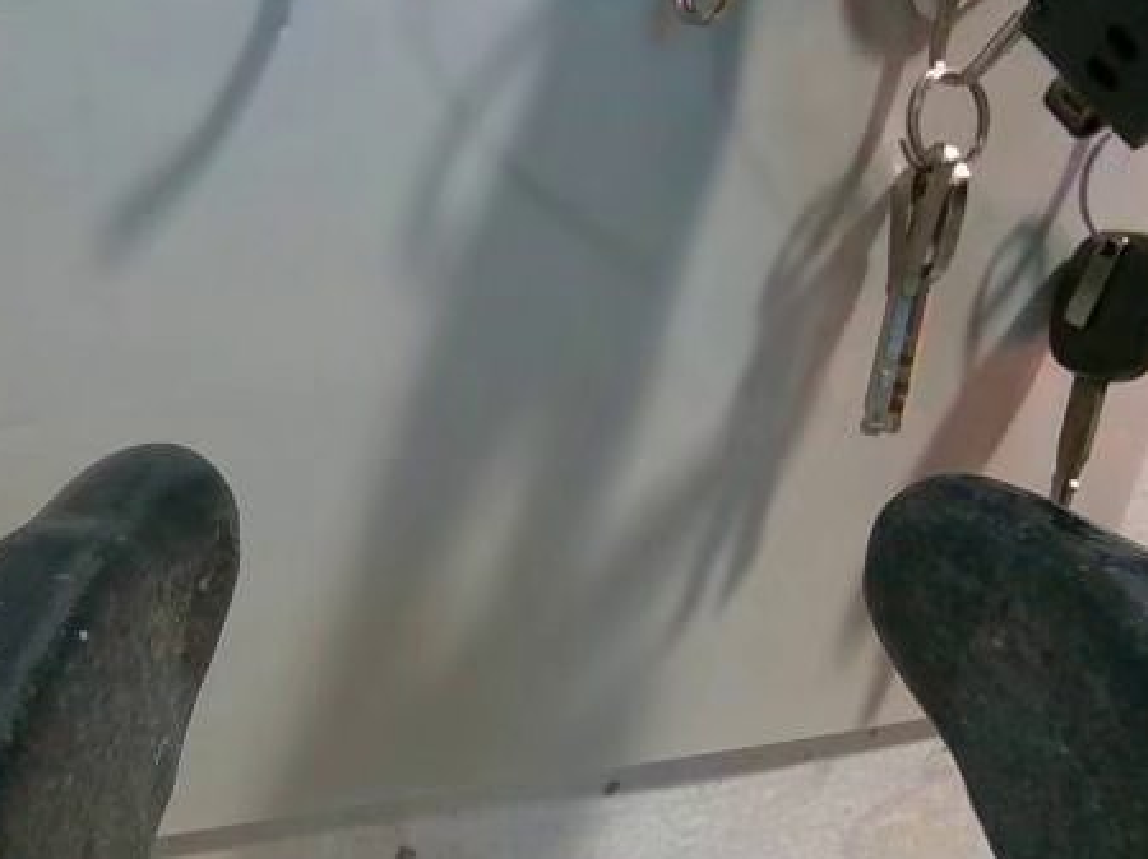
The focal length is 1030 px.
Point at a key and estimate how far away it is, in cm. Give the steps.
Position in the image: (927, 194)
Edges: (890, 432), (937, 145)
Apparent size = sqrt((937 - 890)**2 + (432 - 145)**2) = 291 px
Physical size ~ 6.1 cm
Depth = focal length * physical size / apparent size = 1030 * 6.1 / 291 = 21.6 cm
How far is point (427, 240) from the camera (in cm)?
18.8
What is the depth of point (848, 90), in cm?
21.3
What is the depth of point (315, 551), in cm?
20.1
